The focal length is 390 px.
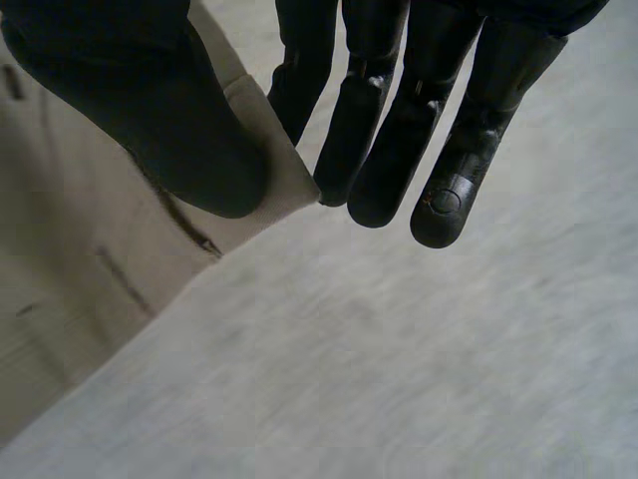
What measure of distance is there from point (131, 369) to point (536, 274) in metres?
0.658

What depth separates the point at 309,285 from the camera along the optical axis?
1.982ft

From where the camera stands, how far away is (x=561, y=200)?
723mm

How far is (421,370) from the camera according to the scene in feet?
1.958

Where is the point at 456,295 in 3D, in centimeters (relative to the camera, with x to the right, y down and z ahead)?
(22.9, 9.7, 63.9)

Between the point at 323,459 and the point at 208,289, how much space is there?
0.286 meters

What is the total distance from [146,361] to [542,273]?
2.134 ft

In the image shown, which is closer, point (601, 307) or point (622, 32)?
point (601, 307)

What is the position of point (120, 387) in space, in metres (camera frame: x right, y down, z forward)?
(-0.260, 0.201, 0.518)

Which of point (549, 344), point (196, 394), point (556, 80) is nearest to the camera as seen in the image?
point (196, 394)

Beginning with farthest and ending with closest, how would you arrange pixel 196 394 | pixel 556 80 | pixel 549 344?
1. pixel 556 80
2. pixel 549 344
3. pixel 196 394

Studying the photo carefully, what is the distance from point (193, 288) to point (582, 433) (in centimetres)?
64.4

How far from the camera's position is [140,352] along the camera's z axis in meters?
0.535

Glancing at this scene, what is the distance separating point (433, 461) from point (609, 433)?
30.5 cm

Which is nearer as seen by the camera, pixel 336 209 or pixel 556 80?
pixel 336 209

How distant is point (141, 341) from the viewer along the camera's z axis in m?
0.539

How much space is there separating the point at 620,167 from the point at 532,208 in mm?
227

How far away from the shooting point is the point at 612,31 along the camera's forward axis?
2.775ft

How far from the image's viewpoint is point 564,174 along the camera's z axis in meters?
0.738

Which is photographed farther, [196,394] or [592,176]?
[592,176]

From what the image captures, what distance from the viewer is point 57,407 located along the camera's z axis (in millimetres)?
499

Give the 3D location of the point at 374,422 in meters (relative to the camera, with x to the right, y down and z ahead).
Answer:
(0.085, 0.268, 0.563)

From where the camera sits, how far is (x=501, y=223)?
0.690 meters
